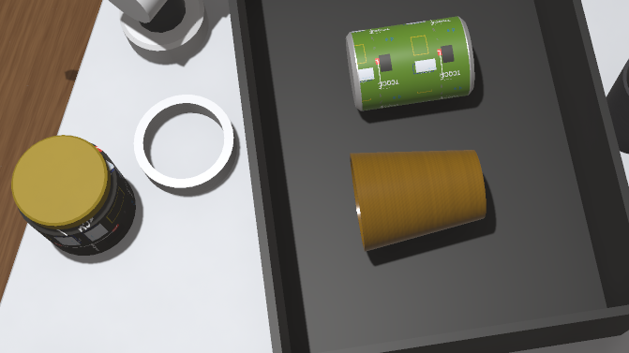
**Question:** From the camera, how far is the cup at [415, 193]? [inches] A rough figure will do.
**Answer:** 31

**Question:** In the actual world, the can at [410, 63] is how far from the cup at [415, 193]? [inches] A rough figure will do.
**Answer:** 5

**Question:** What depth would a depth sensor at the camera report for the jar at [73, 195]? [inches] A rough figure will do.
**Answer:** 32

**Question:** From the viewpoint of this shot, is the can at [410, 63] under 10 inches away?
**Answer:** No

